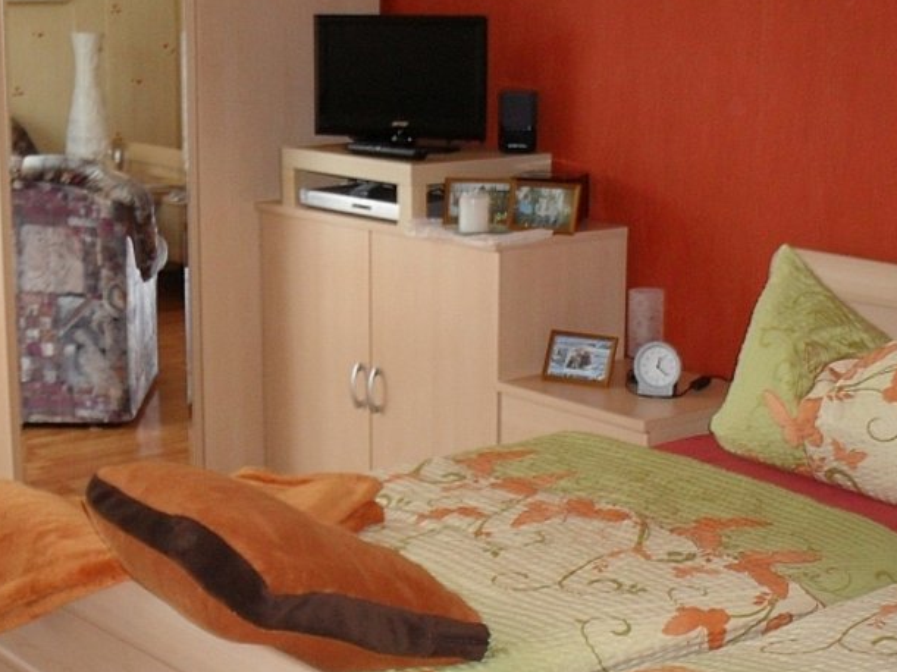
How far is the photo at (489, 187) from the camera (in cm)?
449.3
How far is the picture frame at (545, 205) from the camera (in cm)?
441.3
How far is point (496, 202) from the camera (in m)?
4.478
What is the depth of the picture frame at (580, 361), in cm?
428.9
